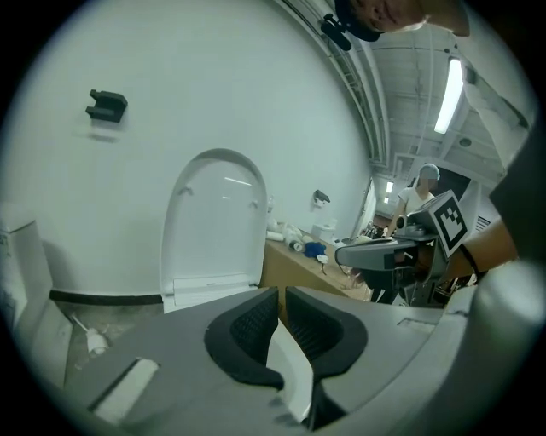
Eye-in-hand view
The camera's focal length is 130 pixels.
camera depth of the seat at <217, 226> (centimeters): 44.1
3D distance between the seat at <217, 226> and the surface at <326, 137> (centimeters): 137.7
direct distance the surface at <277, 205>–the surface at <241, 277> (centimeters): 64.4
